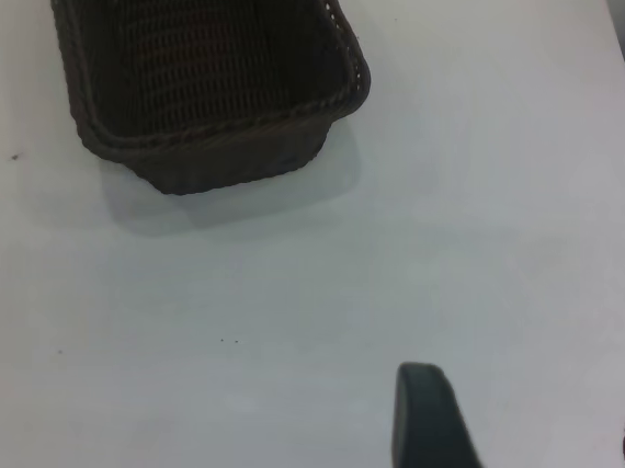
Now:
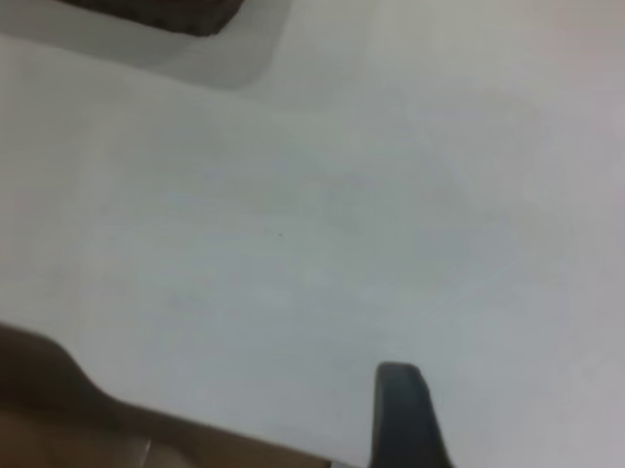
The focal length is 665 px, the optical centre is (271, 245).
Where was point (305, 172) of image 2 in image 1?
[248, 280]
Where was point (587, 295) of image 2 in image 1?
[529, 346]
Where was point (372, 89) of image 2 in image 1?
[295, 196]
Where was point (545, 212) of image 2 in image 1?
[473, 277]
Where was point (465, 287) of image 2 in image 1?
[416, 359]
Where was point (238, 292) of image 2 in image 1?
[203, 404]
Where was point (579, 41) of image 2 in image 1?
[468, 126]
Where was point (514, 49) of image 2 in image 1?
[414, 143]
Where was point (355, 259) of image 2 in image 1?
[309, 351]
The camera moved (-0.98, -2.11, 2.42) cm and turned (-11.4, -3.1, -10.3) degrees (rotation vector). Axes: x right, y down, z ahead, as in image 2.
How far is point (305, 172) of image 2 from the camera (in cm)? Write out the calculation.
In image 1: (248, 280)
Lens distortion: small
Without the rotation = (248, 280) rotated by (11.4, 3.1, 10.3) degrees = (290, 146)
Parallax in y = 146 - 172 = -26 px
Pixels from centre = 146 - 245 = -99 px
Depth = (focal length * move down - pixels from centre * move ahead) / parallax = (665 * (-2.11) - (-99) * 2.42) / (-26) = (-1403.15 - (-239.58)) / (-26) = -1163.57 / (-26) = 44.8 cm
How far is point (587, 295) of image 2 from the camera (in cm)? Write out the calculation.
In image 1: (529, 346)
Lens distortion: small
Without the rotation = (529, 346) rotated by (11.4, 3.1, 10.3) degrees = (556, 262)
Parallax in y = 262 - 295 = -33 px
Pixels from centre = 262 - 245 = 17 px
Depth = (focal length * move down - pixels from centre * move ahead) / parallax = (665 * (-2.11) - 17 * 2.42) / (-33) = (-1403.15 - 41.14) / (-33) = -1444.29 / (-33) = 43.8 cm
